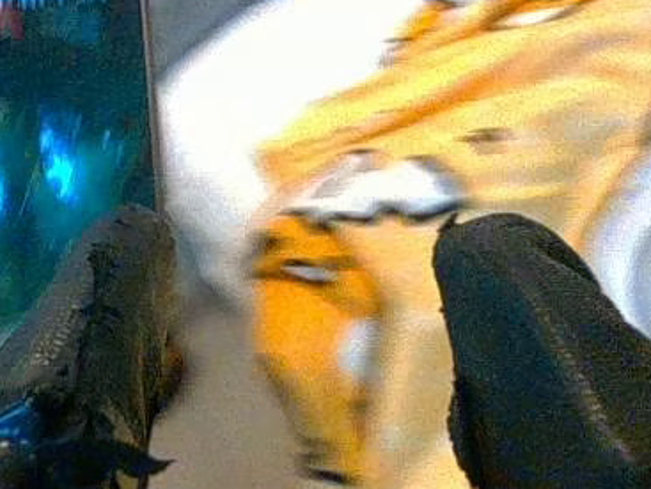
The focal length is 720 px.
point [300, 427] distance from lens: 36.4cm
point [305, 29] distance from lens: 87.4cm
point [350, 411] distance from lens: 34.2cm
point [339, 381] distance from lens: 35.1cm
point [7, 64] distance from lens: 22.9cm
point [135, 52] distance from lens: 22.9cm
